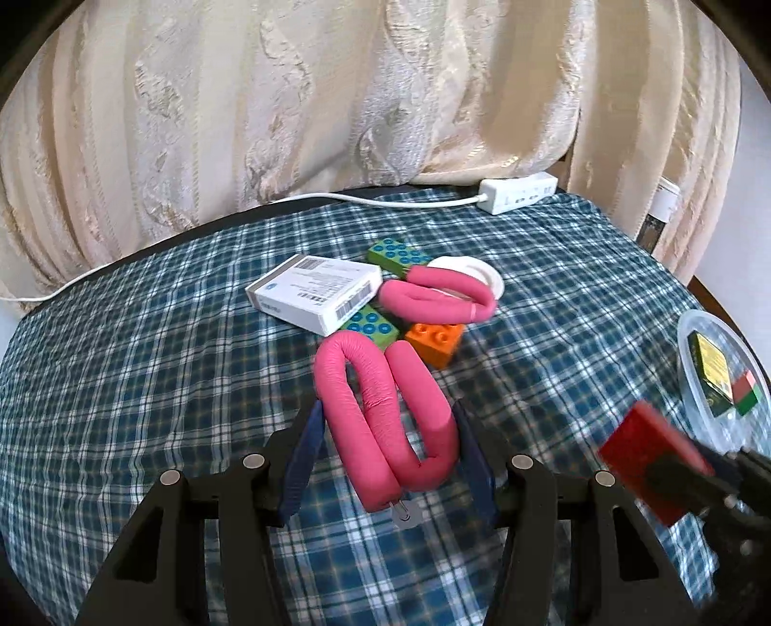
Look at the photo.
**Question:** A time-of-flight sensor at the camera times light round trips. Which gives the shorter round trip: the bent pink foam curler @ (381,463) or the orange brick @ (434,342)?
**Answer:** the bent pink foam curler

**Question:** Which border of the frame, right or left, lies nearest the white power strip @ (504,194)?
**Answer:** right

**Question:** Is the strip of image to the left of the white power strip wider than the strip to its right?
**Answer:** yes

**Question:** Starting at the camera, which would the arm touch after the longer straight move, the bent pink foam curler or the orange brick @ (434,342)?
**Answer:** the orange brick

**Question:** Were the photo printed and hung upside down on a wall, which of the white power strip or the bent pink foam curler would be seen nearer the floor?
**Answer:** the white power strip

